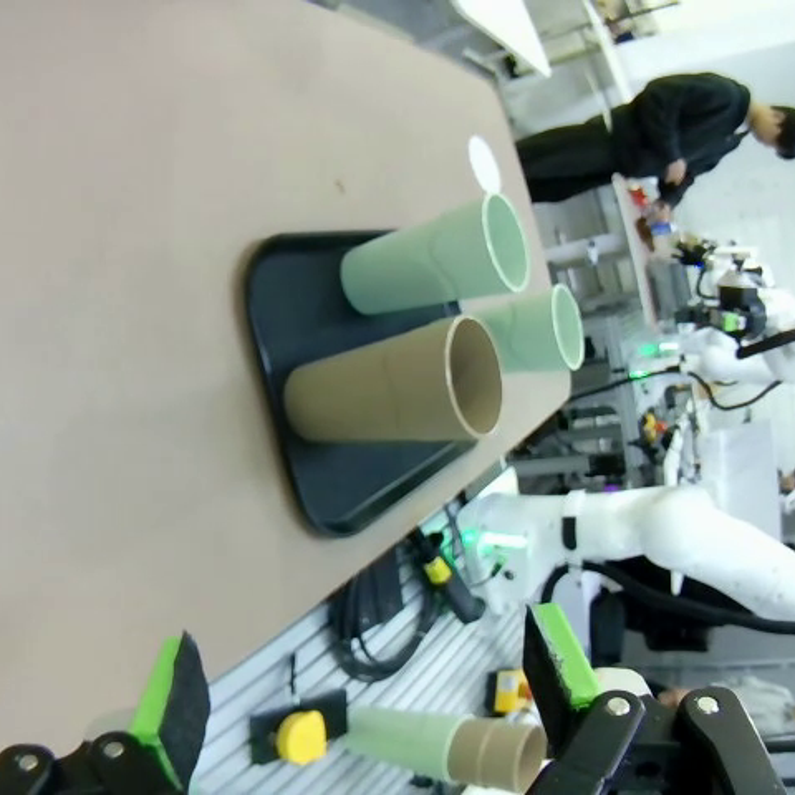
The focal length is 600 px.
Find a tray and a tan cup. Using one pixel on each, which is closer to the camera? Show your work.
Tray: at (302, 315), depth ≈ 51.6 cm
Tan cup: at (423, 385), depth ≈ 38.8 cm
Compare the depths: 38.8 < 51.6
Answer: tan cup
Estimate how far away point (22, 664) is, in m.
0.298
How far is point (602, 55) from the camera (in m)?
3.079
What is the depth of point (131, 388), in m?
0.383
